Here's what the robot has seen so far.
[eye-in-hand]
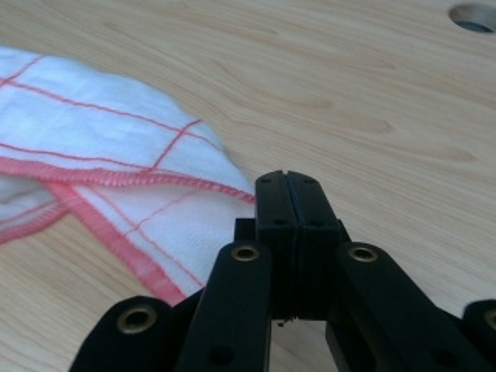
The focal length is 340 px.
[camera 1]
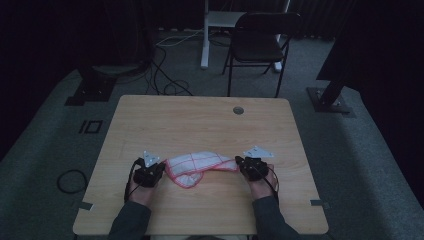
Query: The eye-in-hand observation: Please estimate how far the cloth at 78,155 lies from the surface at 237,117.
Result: ~0.101 meters
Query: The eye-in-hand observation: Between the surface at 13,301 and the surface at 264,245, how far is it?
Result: ~0.145 meters
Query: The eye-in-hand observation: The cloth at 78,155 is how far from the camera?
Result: ~0.165 meters
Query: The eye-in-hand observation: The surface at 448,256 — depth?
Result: ~0.163 meters
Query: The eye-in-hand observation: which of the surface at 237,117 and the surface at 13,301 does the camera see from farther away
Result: The surface at 237,117
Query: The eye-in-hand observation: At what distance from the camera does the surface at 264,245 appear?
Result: ~0.076 meters
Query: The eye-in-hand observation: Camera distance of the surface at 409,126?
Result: ~0.214 meters
